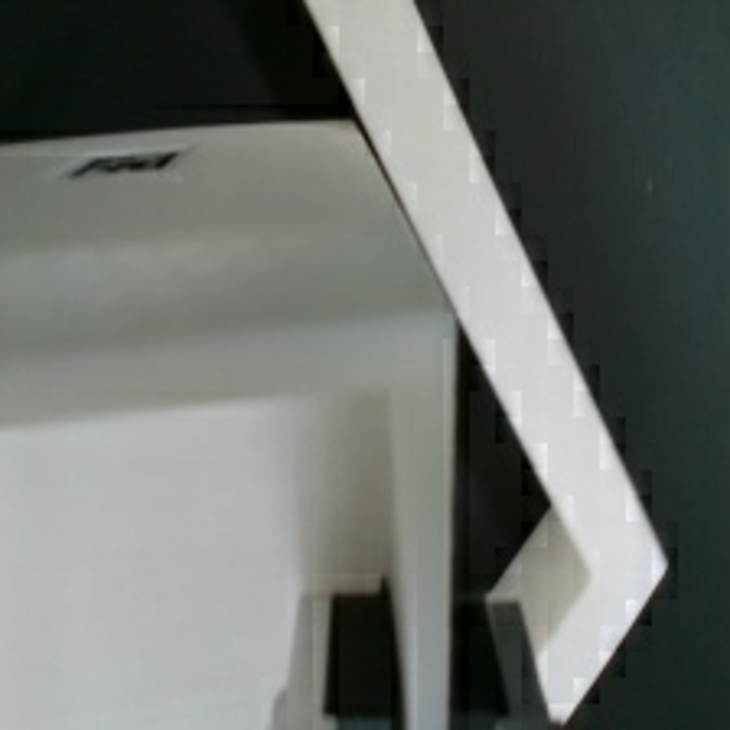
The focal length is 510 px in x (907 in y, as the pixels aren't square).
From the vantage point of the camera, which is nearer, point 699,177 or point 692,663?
point 699,177

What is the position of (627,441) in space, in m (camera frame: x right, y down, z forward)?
(0.097, 0.018, 0.196)

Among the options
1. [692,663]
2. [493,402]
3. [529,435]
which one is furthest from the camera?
[692,663]

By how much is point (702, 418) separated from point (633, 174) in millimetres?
64

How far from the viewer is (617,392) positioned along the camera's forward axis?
0.192 metres

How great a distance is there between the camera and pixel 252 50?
15.6 centimetres

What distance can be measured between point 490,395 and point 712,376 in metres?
0.086

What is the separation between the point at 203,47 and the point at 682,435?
18.8cm

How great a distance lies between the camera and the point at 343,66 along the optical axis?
5.16 inches

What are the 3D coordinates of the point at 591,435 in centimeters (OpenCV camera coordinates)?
(6.9, 1.3, 16.1)

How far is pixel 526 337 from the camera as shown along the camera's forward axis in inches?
5.98

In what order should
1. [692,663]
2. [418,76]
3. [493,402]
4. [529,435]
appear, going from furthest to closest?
[692,663] → [493,402] → [529,435] → [418,76]

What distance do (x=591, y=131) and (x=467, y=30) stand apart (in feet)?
0.155

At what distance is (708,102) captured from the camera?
17.5cm

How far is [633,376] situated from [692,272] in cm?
2.9

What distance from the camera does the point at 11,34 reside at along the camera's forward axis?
0.148 meters

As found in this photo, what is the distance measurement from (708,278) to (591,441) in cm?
6.7

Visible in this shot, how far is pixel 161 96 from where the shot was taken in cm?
15.5

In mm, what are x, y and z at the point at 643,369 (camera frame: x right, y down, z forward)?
(101, 2, 191)

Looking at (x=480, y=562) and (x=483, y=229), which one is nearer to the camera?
(x=483, y=229)

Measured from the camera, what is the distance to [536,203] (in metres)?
0.175

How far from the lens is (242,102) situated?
158 mm
